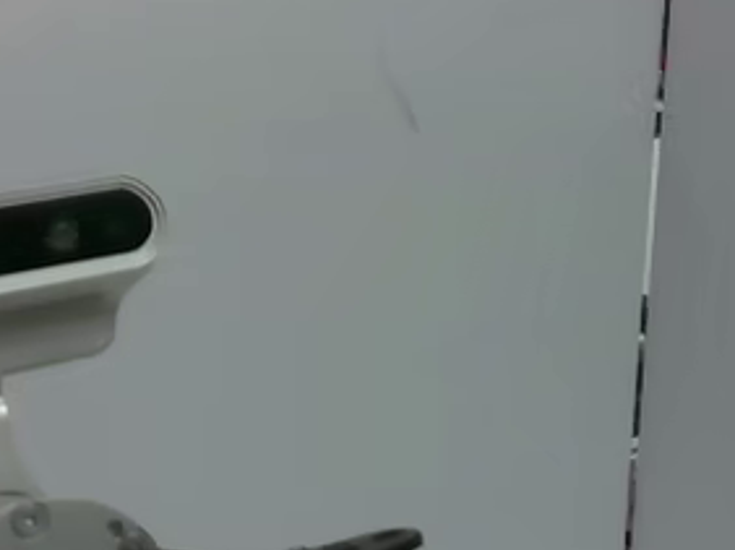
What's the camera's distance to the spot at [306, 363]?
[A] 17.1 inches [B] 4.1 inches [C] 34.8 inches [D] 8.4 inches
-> C
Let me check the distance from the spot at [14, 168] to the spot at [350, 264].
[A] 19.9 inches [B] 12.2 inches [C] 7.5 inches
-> C
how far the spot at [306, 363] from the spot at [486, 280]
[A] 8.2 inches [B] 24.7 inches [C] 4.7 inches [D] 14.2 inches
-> C
